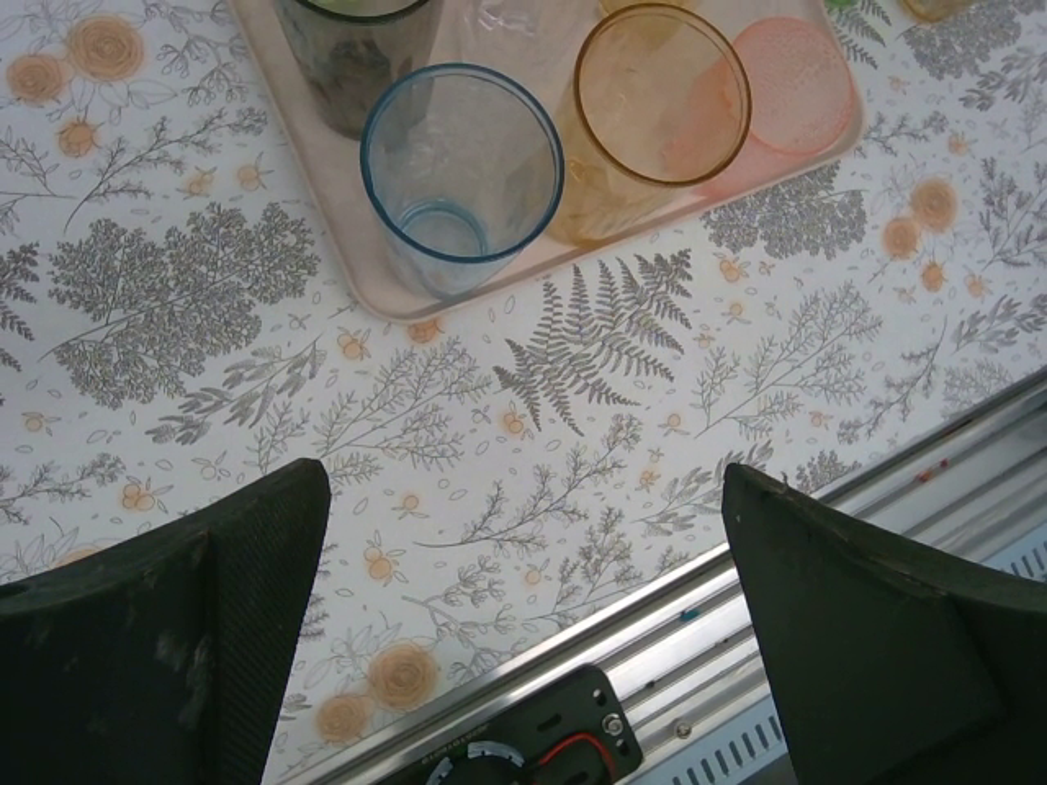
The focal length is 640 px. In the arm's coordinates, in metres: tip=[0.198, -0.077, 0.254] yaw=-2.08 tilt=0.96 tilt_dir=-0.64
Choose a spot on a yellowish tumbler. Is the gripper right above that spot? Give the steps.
Yellowish tumbler: pixel (656, 107)
Spot straight below the gripper: (448, 456)
Gap right in the picture ~ 0.089 m
Gap up in the picture ~ 0.169 m
Picture right, in the arm's axes = (cos(yaw), sin(yaw)) = (cos(-2.08), sin(-2.08)) = (-0.487, -0.873)
Picture up, in the arm's axes = (-sin(yaw), cos(yaw)) = (0.873, -0.487)
Move = gap right * picture right + gap up * picture up = 0.089 * (-0.487, -0.873) + 0.169 * (0.873, -0.487) = (0.104, -0.160) m
New position = tip + move = (0.198, -0.077) + (0.104, -0.160) = (0.302, -0.237) m
Distance to move = sqrt(0.104**2 + (-0.160)**2) = 0.191 m
Lined up (within 0.02 m)? 0.191 >= 0.02, so no
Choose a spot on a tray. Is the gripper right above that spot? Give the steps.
Tray: pixel (329, 156)
Spot straight below the gripper: (448, 456)
Gap right in the picture ~ -0.074 m
Gap up in the picture ~ 0.181 m
Picture right, in the arm's axes = (cos(yaw), sin(yaw)) = (cos(-2.08), sin(-2.08)) = (-0.487, -0.873)
Picture up, in the arm's axes = (-sin(yaw), cos(yaw)) = (0.873, -0.487)
Move = gap right * picture right + gap up * picture up = -0.074 * (-0.487, -0.873) + 0.181 * (0.873, -0.487) = (0.194, -0.024) m
New position = tip + move = (0.198, -0.077) + (0.194, -0.024) = (0.392, -0.101) m
Distance to move = sqrt(0.194**2 + (-0.024)**2) = 0.195 m
Lined up (within 0.02 m)? 0.195 >= 0.02, so no
